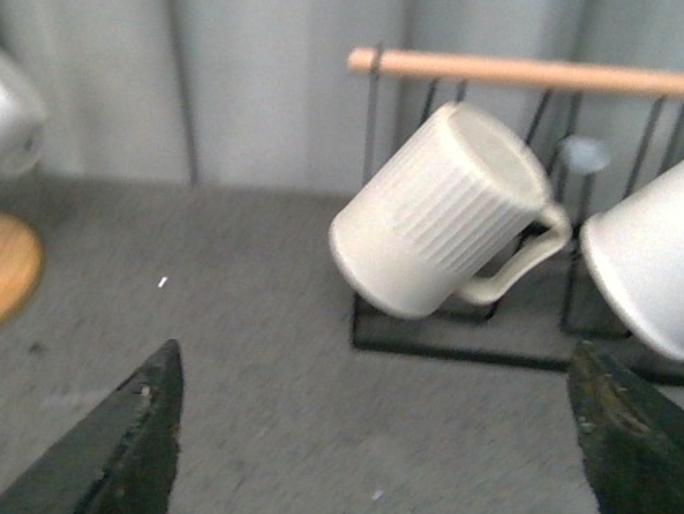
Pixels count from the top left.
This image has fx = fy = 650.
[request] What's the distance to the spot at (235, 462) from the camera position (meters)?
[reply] 0.366 m.
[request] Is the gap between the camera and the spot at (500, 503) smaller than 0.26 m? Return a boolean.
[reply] False
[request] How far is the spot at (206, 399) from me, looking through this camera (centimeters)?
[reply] 39.5 cm.
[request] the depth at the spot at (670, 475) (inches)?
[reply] 3.1 in.
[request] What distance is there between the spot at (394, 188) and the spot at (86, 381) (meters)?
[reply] 0.227 m.
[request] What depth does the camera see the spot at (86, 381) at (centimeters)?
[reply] 40.1 cm.
